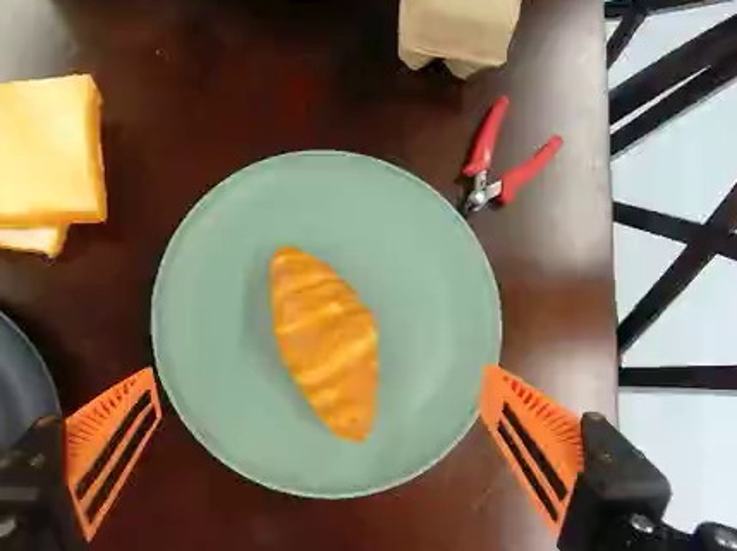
Express the location of the croissant relative to the camera as a 3D vector in cm, with the axes being x right, y down, z forward.
(0.4, 3.0, 26.8)
